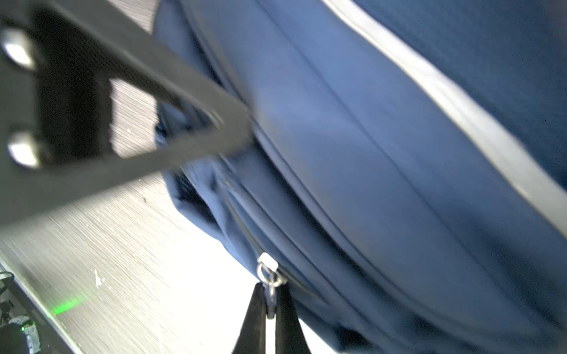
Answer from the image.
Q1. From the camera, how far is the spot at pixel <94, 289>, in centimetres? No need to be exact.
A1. around 27 centimetres

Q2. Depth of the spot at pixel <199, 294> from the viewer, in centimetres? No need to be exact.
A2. around 21 centimetres

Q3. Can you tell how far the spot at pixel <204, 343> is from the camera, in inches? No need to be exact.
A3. around 8 inches

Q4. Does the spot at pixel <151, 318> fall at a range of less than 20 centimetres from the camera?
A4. no

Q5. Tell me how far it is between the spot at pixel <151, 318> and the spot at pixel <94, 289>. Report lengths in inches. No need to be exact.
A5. around 4 inches

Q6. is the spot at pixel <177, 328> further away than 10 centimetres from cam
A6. yes

